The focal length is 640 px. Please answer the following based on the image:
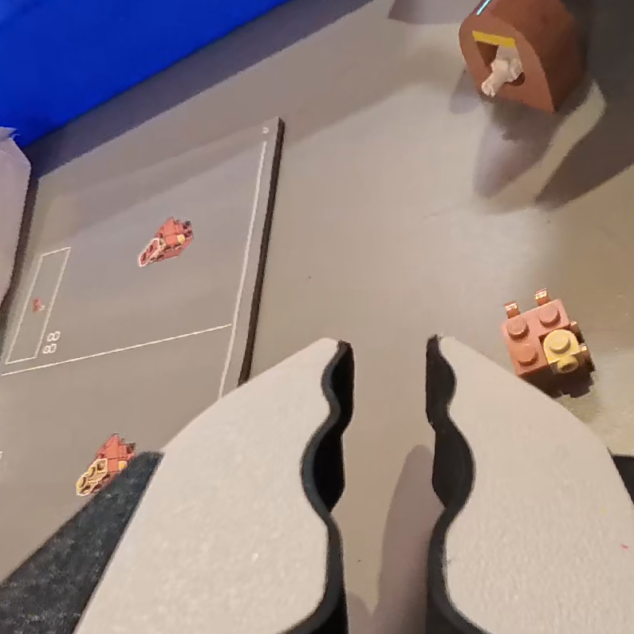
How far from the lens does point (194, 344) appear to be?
22.9 cm

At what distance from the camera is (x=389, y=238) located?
211 millimetres

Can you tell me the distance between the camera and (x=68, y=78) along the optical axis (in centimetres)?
34.4

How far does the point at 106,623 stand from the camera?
0.226 ft

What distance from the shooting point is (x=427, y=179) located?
216 mm

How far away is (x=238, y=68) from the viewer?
310 millimetres
